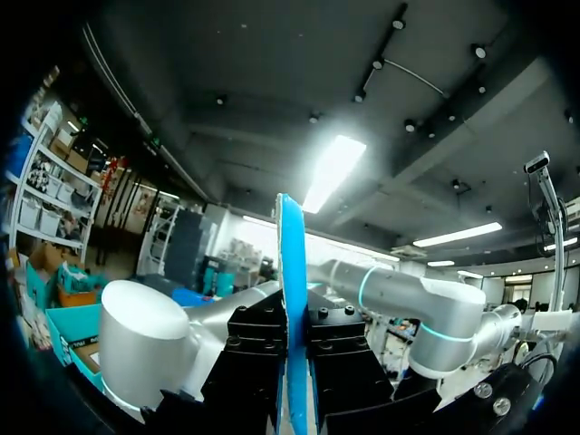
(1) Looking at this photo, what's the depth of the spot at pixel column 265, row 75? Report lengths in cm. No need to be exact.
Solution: Approximately 159 centimetres.
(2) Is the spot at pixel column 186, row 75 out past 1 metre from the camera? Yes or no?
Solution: yes
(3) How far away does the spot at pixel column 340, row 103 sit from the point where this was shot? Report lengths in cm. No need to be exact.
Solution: Somewhere near 173 centimetres.
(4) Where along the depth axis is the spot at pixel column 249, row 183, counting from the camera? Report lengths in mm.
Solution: Roughly 3941 millimetres.
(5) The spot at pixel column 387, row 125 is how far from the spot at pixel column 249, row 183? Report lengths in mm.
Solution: Best guess: 2967 millimetres.
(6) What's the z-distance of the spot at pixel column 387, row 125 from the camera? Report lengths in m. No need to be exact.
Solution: Roughly 1.77 metres.
